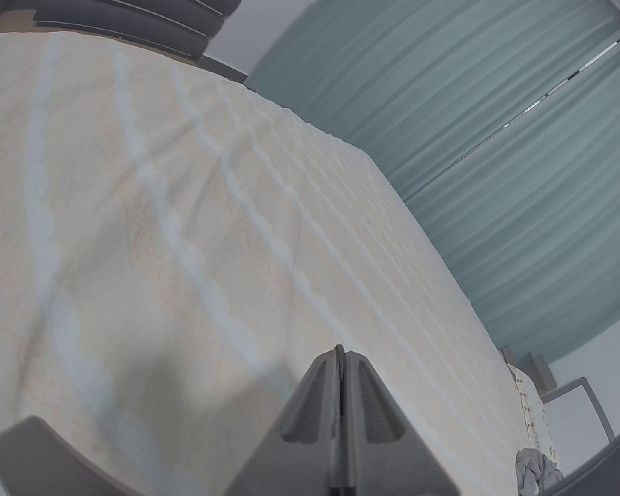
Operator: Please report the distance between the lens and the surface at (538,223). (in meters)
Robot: 0.88
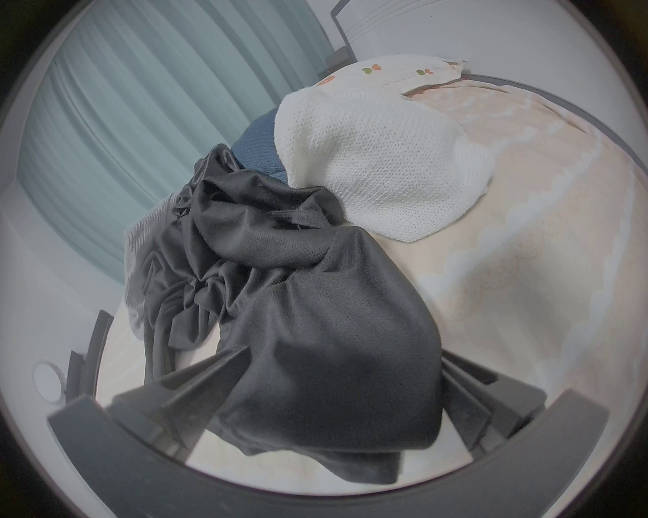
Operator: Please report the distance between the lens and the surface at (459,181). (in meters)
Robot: 0.09
